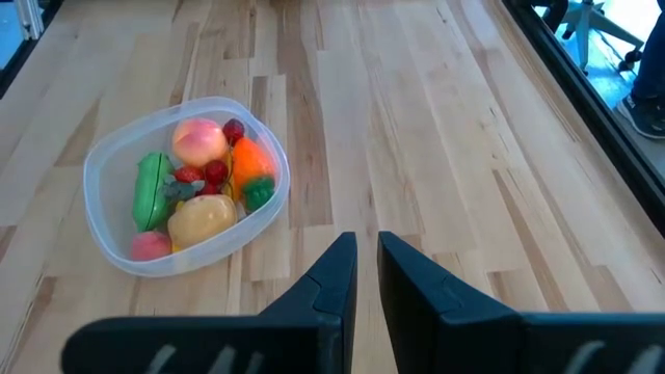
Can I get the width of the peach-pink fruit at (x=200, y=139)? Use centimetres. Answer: 5.2 cm
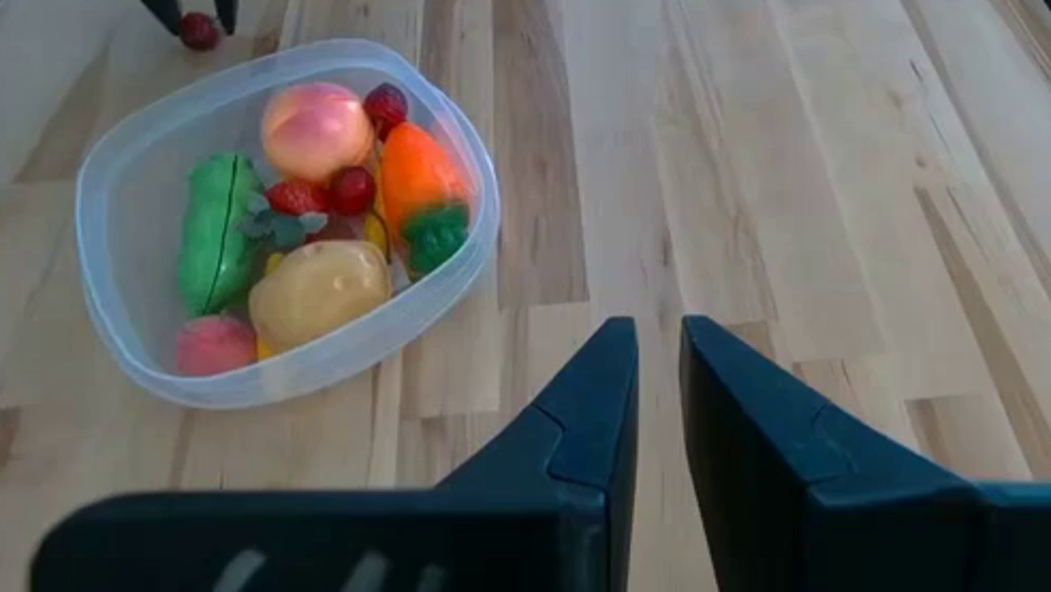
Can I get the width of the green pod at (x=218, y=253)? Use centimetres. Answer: 3.3 cm
